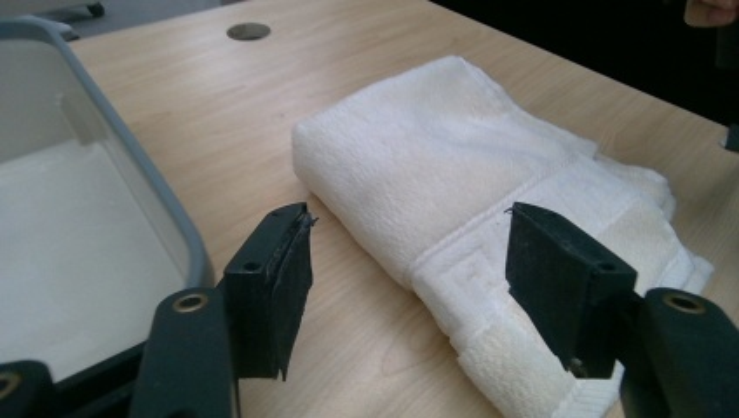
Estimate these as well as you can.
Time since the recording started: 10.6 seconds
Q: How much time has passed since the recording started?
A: 10.6 seconds have passed since the recording started.
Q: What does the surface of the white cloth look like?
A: It has a soft, fuzzy texture with a smoother woven band across it.
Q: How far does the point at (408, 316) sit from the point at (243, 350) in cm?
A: Approximately 14.7 centimetres.
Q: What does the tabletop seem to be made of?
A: Wood or wood laminate
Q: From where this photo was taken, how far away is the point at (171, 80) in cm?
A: Estimated at 35.8 centimetres.
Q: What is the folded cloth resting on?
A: The folded cloth is resting on a table.
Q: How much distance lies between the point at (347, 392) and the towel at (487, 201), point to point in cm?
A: Roughly 11.9 centimetres.
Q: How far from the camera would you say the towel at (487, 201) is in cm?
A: It's roughly 19.9 centimetres from the lens.
